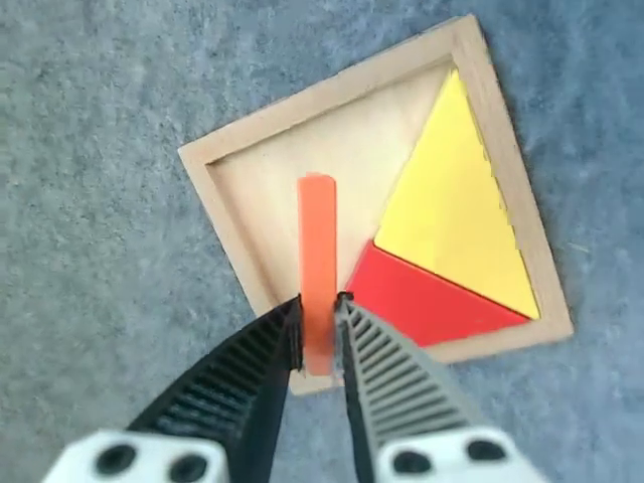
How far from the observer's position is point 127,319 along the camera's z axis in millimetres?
232

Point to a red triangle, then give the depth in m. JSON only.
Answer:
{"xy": [423, 303], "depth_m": 0.183}

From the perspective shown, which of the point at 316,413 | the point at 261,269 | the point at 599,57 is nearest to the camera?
the point at 599,57

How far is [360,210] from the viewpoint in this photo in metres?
0.183

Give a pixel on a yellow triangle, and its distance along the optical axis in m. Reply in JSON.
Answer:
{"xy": [453, 222], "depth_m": 0.170}

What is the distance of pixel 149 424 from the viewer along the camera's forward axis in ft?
0.272

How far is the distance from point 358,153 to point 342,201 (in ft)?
0.067

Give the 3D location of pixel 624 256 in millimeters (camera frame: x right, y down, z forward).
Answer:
(111, 5, 167)

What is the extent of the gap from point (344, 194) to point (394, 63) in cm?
5.2

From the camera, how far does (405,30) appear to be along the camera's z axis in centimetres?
16.0

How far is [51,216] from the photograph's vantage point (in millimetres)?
222

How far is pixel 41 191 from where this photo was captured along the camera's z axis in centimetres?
21.8

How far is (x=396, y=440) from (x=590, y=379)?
146mm

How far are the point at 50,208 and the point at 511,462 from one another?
22.4cm

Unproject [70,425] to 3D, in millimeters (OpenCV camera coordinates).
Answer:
(-147, 108, 268)

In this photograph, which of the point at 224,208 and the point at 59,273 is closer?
the point at 224,208

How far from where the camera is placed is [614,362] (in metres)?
0.180

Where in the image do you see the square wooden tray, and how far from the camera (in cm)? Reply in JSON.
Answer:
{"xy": [226, 192], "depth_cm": 19.2}

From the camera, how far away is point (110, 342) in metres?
0.240

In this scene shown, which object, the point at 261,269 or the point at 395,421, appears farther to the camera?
the point at 261,269
